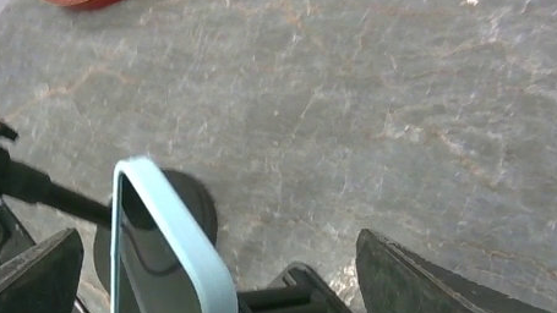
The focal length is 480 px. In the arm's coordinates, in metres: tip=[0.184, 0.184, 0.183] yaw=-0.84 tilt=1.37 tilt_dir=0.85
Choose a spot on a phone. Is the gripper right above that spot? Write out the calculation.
Phone: pixel (174, 301)
Where the gripper would land: (219, 240)
Error right in the image ≈ -0.024 m
Error up in the image ≈ -0.015 m
Image right, in the arm's axes = (cos(yaw), sin(yaw)) = (cos(-0.84), sin(-0.84)) = (0.667, -0.745)
Image up, in the arm's axes = (-sin(yaw), cos(yaw)) = (0.745, 0.667)
Move = error right × image right + error up × image up = -0.024 × (0.667, -0.745) + (-0.015) × (0.745, 0.667) = (-0.027, 0.008) m
Target = tip + move = (0.184, 0.184) + (-0.027, 0.008) = (0.157, 0.192) m
Length of the move = √((-0.027)² + 0.008²) = 0.028 m
Lined up (within 0.02 m)? 0.028 ≥ 0.02, so no
